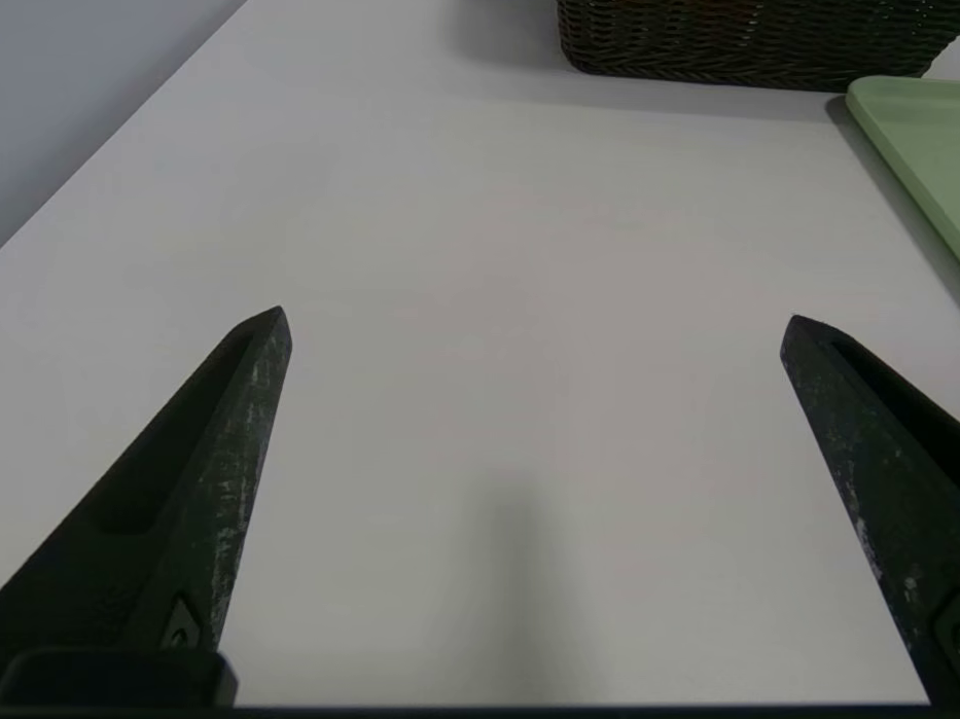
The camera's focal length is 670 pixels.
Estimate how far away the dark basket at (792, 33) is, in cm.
40.3
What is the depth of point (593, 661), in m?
0.169
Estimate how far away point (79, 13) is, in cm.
34.7
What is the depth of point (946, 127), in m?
0.399
